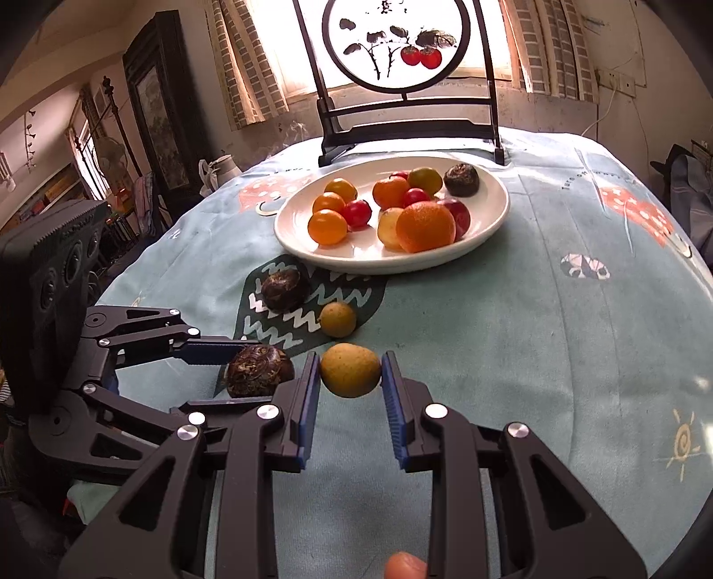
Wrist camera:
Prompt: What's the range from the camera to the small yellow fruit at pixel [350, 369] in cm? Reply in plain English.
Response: I'd say 11 cm.

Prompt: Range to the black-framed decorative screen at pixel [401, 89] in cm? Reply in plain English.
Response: Somewhere near 42 cm.

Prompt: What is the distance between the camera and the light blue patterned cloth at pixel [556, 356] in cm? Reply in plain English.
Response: About 13 cm.

